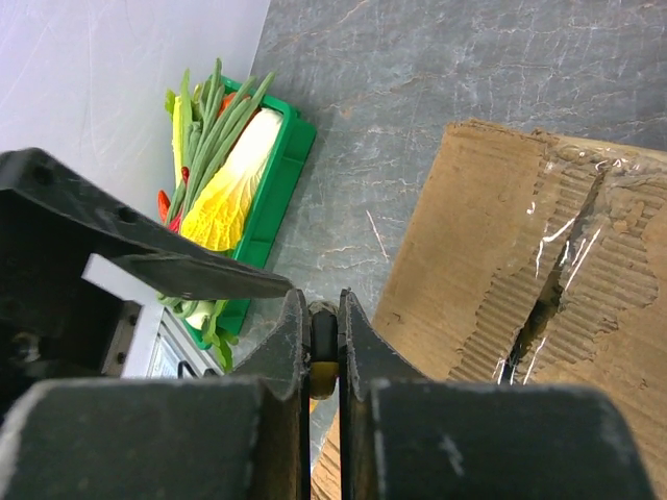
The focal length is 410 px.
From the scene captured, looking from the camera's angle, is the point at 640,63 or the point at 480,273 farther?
the point at 640,63

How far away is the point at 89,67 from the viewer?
59.7 centimetres

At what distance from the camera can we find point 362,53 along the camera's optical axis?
0.503 m

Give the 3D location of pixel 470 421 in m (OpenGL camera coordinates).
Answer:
(0.011, -0.014, -0.032)

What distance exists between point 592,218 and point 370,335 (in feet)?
0.389

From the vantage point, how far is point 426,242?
213 millimetres

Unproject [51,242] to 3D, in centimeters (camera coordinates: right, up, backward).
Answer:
(-11.4, 0.3, -16.4)

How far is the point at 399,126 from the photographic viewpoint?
45.3cm

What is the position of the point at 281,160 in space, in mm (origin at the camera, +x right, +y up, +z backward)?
(-64, 116, -526)

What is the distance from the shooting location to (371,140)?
0.481m

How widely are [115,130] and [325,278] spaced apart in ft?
1.422

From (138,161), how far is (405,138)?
1.577 feet

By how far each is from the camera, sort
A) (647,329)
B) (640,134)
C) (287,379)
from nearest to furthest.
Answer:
(287,379)
(647,329)
(640,134)

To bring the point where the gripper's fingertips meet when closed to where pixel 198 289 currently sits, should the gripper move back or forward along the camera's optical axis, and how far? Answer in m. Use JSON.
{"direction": "forward", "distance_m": 0.053}

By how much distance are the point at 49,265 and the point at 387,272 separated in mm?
337

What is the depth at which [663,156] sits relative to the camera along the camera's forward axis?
0.149 m

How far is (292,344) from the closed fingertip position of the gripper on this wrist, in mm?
55

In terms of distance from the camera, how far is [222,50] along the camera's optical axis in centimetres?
71.2

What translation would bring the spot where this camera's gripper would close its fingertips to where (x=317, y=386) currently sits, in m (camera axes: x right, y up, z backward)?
(-0.002, -0.021, 0.033)

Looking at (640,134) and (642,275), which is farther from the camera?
(640,134)

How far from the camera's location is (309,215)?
1.794 ft

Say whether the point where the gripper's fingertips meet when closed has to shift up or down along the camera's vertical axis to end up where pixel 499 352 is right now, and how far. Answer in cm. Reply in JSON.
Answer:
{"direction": "down", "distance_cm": 2.9}

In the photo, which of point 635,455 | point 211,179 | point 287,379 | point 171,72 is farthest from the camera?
point 171,72

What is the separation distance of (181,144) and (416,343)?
53.5cm

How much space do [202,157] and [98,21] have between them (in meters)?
0.276

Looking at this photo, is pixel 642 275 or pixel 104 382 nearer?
pixel 104 382

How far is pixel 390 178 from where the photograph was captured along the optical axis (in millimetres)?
457
